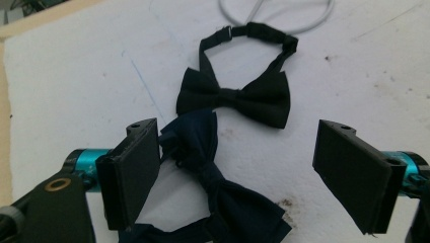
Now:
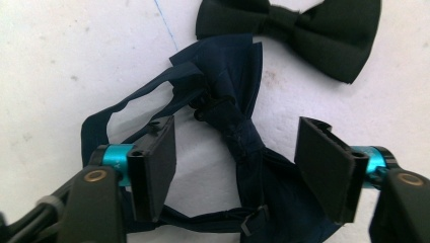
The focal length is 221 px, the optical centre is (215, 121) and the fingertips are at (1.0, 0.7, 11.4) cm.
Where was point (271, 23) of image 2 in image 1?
[222, 99]
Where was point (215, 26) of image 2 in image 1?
[187, 106]
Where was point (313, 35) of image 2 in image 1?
[250, 102]
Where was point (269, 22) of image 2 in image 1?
[220, 99]
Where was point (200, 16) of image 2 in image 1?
[178, 101]
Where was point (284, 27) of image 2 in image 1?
[230, 100]
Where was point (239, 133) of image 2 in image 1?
[204, 171]
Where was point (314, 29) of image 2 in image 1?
[250, 98]
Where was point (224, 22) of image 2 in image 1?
[193, 103]
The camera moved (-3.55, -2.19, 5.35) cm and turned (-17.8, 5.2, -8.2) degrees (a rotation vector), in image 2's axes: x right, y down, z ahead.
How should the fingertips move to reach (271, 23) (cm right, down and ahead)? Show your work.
In image 1: (222, 99)
Lens distortion: small
Without the rotation = (222, 99) rotated by (17.8, -5.2, 8.2) degrees = (210, 25)
Shift in x = 210 − 271 = -61 px
Pixels from centre = 210 − 215 = -5 px
Depth = (focal length × move right − pixels from centre × move ahead) / shift = (221 × (-3.55) − (-5) × 5.35) / (-61) = (-784.55 − (-26.75)) / (-61) = -757.8 / (-61) = 12.4 cm
Right of the camera = (x − centre x) × depth / focal length = (271 − 215) × 12.4 / 221 = 3.1 cm
Down from the camera = (y − centre y) × depth / focal length = (23 − 121) × 12.4 / 221 = -5.5 cm
Offset = (right, down, depth) − fingertips = (3.1, -5.5, 12.4) − (1.0, 0.7, 11.4) = (2.1, -6.2, 1.0) cm
Would the fingertips close on that exact spot? no
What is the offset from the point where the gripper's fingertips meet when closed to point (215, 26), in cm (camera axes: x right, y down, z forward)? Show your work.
In image 1: (187, 106)
Lens distortion: small
Without the rotation = (187, 106) rotated by (17.8, -5.2, 8.2) degrees = (171, 27)
Shift in x = 171 − 215 = -44 px
Pixels from centre = 171 − 215 = -44 px
Depth = (focal length × move right − pixels from centre × move ahead) / shift = (221 × (-3.55) − (-44) × 5.35) / (-44) = (-784.55 − (-235.4)) / (-44) = -549.15 / (-44) = 12.5 cm
Right of the camera = (x − centre x) × depth / focal length = (215 − 215) × 12.5 / 221 = 0.0 cm
Down from the camera = (y − centre y) × depth / focal length = (26 − 121) × 12.5 / 221 = -5.4 cm
Offset = (right, down, depth) − fingertips = (0.0, -5.4, 12.5) − (1.0, 0.7, 11.4) = (-1.0, -6.1, 1.1) cm
Would the fingertips close on that exact spot? no
